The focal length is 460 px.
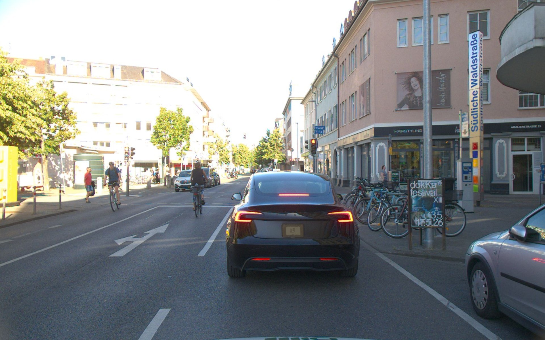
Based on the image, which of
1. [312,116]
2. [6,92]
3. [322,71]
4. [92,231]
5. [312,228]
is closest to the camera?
[312,228]

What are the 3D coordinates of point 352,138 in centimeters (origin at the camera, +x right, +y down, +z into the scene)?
(550, -197, 3335)

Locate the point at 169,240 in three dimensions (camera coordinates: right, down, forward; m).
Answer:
(-2.32, 1.51, 9.85)

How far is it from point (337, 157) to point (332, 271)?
33308mm

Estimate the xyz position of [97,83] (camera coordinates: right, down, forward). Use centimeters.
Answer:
(-3078, -1367, 7841)

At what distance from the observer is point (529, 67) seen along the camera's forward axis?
10.7 meters

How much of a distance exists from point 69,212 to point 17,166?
12.5ft

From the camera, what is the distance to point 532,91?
46.4ft

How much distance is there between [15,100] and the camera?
821 inches

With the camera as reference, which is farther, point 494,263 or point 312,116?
point 312,116

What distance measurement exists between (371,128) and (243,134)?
38012 mm

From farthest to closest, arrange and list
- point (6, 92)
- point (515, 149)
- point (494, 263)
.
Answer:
point (515, 149), point (6, 92), point (494, 263)

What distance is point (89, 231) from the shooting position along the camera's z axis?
1172 cm

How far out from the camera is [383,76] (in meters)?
27.3

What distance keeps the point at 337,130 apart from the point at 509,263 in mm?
36630

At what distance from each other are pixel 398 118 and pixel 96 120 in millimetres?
64087

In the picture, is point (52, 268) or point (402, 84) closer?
point (52, 268)

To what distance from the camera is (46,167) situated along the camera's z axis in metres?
33.3

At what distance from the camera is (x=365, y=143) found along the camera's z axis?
3022 cm

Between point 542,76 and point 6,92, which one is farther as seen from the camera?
point 6,92

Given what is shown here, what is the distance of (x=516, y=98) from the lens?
25.0 meters

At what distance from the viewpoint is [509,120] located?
82.1ft

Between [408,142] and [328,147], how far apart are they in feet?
60.0
